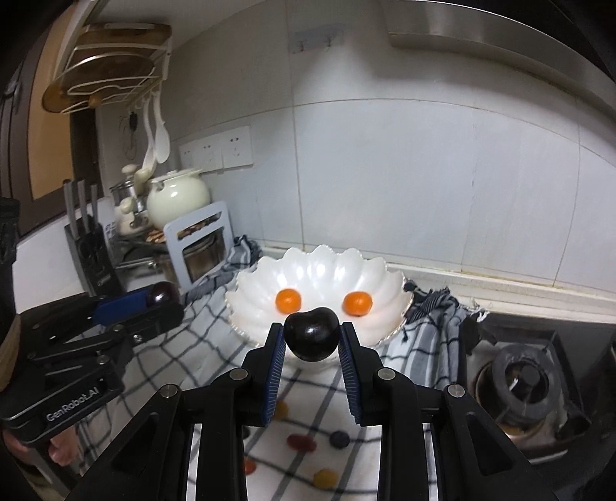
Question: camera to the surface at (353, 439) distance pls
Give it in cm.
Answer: 20.2 cm.

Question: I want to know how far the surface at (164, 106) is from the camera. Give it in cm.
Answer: 48.3 cm.

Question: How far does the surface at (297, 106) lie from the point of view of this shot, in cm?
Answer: 38.5 cm.

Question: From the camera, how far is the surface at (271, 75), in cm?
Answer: 36.3 cm.

